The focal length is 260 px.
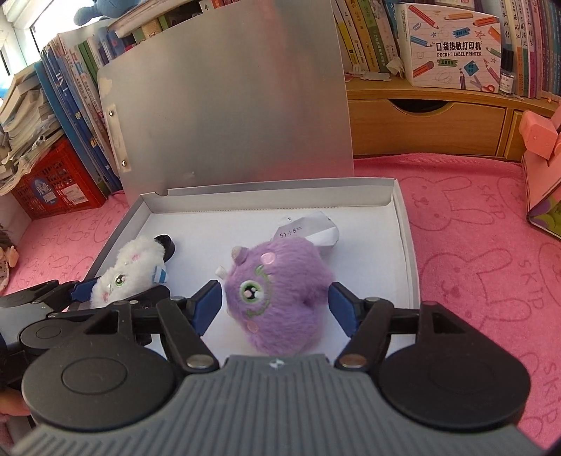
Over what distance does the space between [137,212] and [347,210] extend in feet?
0.811

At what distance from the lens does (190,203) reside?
0.289 m

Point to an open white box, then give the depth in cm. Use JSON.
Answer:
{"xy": [274, 184], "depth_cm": 24.9}

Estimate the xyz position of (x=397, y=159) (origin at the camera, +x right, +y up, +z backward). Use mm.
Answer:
(137, 72, -270)

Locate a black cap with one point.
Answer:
(167, 244)

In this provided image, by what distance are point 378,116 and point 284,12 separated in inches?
5.82

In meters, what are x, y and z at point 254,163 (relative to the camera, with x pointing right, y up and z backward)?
(-0.025, 0.066, -0.286)

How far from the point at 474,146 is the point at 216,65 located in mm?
311

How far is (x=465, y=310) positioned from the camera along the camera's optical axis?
0.153 metres

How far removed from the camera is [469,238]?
0.192 m

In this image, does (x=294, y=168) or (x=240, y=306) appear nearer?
(x=240, y=306)

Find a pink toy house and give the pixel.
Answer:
(543, 175)

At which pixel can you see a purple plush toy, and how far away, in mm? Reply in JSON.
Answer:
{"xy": [281, 291], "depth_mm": 125}

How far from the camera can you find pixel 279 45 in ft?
0.693

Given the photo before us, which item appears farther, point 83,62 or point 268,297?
point 83,62

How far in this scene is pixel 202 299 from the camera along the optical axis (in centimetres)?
10.3

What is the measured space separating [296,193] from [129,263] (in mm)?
168

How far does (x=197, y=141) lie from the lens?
0.945 ft

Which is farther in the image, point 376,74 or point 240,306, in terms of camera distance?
point 376,74

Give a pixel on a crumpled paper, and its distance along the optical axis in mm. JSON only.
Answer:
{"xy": [309, 230], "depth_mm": 197}

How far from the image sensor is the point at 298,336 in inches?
4.91

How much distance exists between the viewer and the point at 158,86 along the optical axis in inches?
10.18
